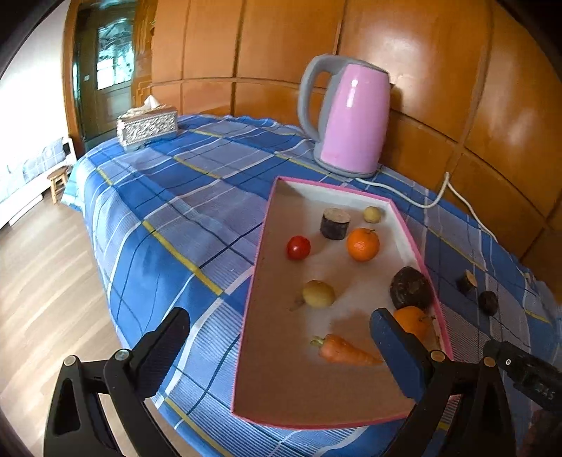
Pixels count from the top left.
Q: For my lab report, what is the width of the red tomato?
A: 1.0 in
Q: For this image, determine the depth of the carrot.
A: 5.6 in
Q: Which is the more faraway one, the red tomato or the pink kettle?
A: the pink kettle
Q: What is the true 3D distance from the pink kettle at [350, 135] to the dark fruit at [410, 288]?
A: 11.6 in
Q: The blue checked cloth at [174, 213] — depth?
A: 10.3 in
